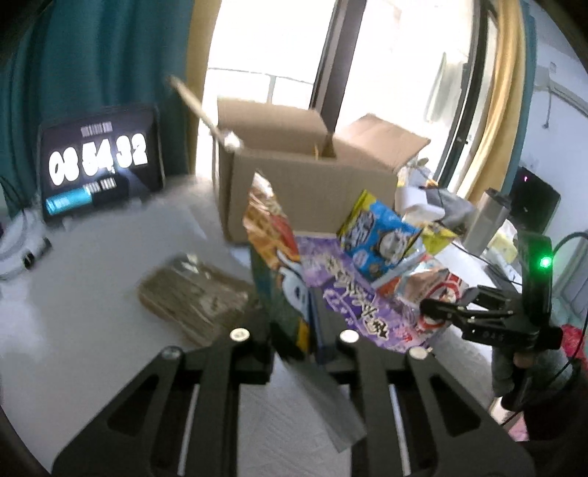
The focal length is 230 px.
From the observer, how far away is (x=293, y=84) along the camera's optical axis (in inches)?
67.41

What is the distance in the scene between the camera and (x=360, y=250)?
0.29m

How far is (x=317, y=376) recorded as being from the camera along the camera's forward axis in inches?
6.94

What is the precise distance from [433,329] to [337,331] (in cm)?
18.1

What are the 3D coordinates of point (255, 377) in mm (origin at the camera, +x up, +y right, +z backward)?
(-47, -12, -64)

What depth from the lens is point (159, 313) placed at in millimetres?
178

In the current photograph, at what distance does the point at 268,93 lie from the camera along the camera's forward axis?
1.69 metres

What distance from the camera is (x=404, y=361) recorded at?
62 mm

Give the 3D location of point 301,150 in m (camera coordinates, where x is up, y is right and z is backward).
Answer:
(0.203, 0.022, -0.495)

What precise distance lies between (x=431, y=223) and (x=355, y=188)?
14.3cm

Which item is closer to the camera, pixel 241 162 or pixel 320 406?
pixel 320 406

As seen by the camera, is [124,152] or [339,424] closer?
[339,424]

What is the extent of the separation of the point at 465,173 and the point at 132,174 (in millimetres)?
1235

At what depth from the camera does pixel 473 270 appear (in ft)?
1.22

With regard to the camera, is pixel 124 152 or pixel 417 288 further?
pixel 124 152

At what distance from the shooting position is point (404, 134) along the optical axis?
1.246ft

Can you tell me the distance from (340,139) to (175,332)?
1.572ft

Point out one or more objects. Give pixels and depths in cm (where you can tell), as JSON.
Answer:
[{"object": "clock screen", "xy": [99, 161]}, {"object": "brown flat pack", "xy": [195, 297], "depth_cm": 18.5}, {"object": "table", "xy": [92, 294]}]
